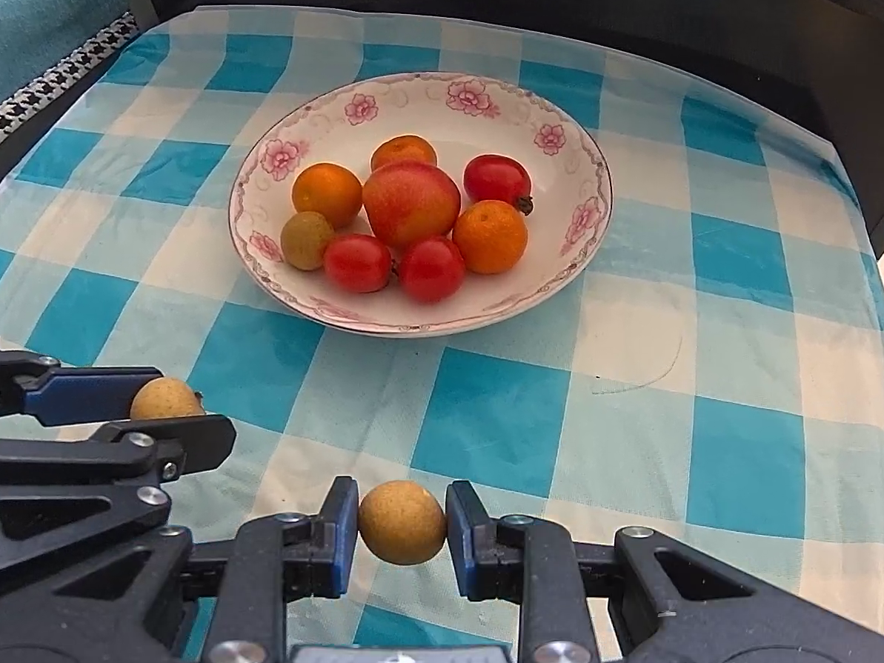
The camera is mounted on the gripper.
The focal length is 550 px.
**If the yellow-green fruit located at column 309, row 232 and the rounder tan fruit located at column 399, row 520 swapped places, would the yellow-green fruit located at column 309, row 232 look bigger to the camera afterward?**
yes

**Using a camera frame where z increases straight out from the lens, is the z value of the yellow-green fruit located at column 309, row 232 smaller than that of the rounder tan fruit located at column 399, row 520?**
no

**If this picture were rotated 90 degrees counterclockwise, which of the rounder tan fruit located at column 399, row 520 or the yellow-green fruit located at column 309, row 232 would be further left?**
the yellow-green fruit

